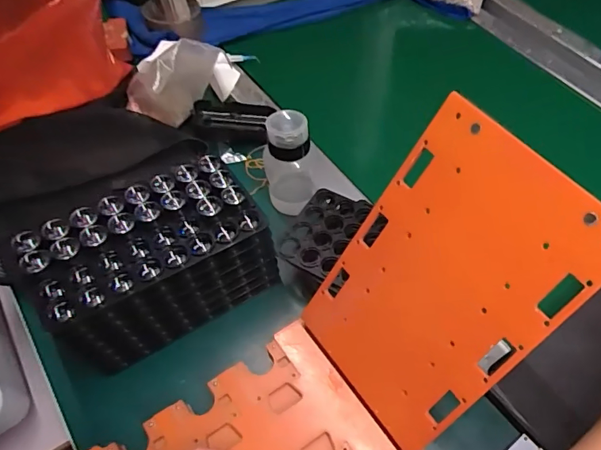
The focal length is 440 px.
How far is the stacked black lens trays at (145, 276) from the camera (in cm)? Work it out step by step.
Edges: (40, 317), (258, 208)
Real size ≈ 23.5 cm
Size in pixels = sqrt((258 - 40)^2 + (317 - 208)^2) = 244 px
Distance from the camera = focal length * real size / size in pixels = 440 * 23.5 / 244 = 42.4 cm
